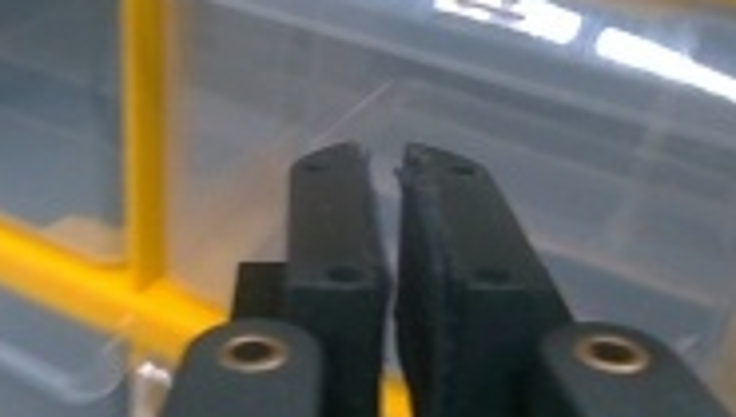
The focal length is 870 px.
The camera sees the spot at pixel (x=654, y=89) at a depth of 108 millimetres.
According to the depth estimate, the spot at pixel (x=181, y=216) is 163 millimetres from the camera.
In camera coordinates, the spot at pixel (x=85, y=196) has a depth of 171 millimetres.
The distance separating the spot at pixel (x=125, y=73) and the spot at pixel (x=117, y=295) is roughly 49 millimetres.
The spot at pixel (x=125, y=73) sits 146 millimetres from the camera.
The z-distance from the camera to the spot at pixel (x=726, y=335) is 121 millimetres.
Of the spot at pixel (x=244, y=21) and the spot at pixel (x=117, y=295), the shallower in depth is the spot at pixel (x=244, y=21).
